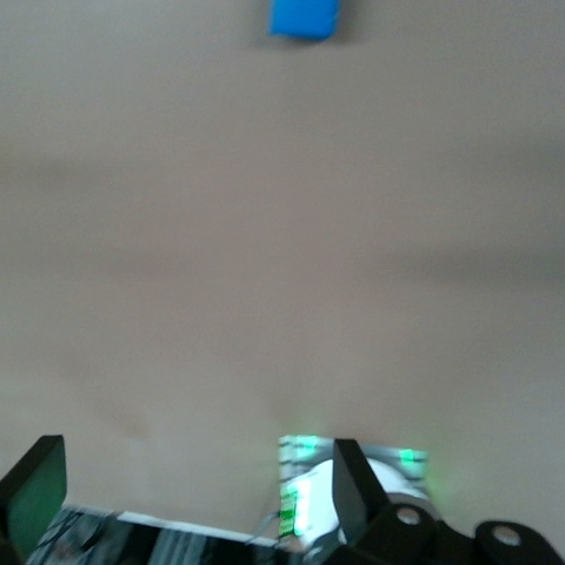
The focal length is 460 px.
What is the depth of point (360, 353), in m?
0.545
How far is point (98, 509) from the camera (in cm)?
84.2
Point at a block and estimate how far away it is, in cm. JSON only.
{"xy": [294, 18], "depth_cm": 35.5}
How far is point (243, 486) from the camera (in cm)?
71.3
